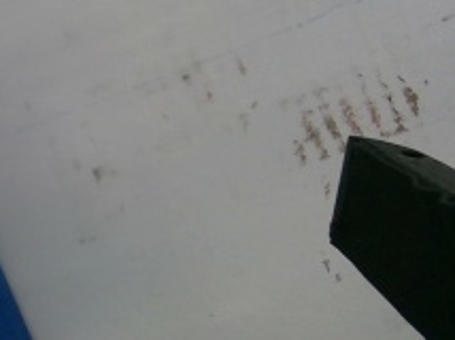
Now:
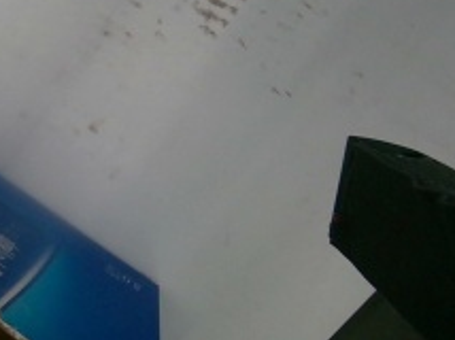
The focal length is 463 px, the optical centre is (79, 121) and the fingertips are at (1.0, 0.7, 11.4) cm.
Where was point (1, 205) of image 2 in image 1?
out of view
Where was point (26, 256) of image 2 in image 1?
out of view
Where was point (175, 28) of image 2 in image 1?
[266, 125]
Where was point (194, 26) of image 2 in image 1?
[289, 137]
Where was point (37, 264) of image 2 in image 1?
out of view
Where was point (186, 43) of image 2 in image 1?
[267, 149]
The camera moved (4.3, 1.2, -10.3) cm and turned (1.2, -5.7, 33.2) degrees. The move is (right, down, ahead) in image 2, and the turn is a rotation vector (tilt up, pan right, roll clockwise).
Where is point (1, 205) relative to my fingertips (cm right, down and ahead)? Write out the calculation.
Match in image 1: out of view, so can't triangulate
Depth by eye ≈ 34.1 cm
Right of the camera = (x − centre x) × depth ÷ focal length = (1 − 79) × 34.1 ÷ 463 = -5.7 cm
Down from the camera = (y − centre y) × depth ÷ focal length = (205 − 121) × 34.1 ÷ 463 = 6.2 cm
From the fingertips = (right, down, depth) − fingertips = (-5.7, 6.2, 34.1) − (1.0, 0.7, 11.4) = (-6.7, 5.5, 22.7) cm
Between the fingers? no
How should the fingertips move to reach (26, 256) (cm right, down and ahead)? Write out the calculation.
Match in image 1: out of view, so can't triangulate
Depth by eye ≈ 29.8 cm
Right of the camera = (x − centre x) × depth ÷ focal length = (26 − 79) × 29.8 ÷ 463 = -3.4 cm
Down from the camera = (y − centre y) × depth ÷ focal length = (256 − 121) × 29.8 ÷ 463 = 8.7 cm
From the fingertips = (right, down, depth) − fingertips = (-3.4, 8.7, 29.8) − (1.0, 0.7, 11.4) = (-4.4, 8.0, 18.4) cm
Between the fingers? no
